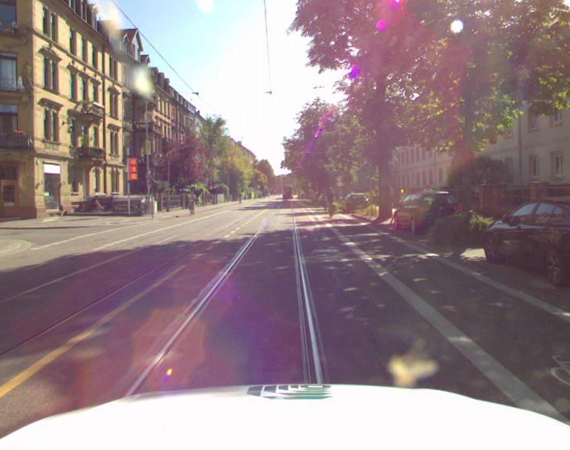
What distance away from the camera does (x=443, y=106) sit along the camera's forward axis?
1473cm

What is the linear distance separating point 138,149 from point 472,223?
48228mm

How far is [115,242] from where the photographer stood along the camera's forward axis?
55.4ft

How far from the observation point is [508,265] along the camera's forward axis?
1070cm

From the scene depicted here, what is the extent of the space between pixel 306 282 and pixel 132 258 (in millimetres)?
5324

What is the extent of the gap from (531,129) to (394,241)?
827 inches

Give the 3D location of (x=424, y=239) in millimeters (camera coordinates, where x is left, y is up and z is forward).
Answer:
(-4305, -420, 16022)

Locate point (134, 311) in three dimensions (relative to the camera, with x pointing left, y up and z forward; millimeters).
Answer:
(1938, -1090, 6698)

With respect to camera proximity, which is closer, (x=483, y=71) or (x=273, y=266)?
(x=273, y=266)

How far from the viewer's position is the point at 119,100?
50.0 meters

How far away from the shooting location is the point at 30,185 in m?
33.3

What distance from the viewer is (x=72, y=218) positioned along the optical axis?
33246mm

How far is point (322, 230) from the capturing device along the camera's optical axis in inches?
787

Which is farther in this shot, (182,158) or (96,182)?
(182,158)

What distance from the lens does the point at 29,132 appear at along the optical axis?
33082mm

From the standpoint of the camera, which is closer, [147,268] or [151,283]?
[151,283]

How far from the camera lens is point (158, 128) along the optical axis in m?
57.8

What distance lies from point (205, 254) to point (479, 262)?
629 centimetres

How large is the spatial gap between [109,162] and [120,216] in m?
12.5

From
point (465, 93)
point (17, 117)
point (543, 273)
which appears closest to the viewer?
point (543, 273)

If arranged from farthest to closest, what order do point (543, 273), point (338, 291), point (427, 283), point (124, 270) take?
1. point (124, 270)
2. point (543, 273)
3. point (427, 283)
4. point (338, 291)

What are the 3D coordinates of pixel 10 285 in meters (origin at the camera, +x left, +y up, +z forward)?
(4.73, -1.01, 8.90)

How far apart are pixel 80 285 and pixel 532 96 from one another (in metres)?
11.7
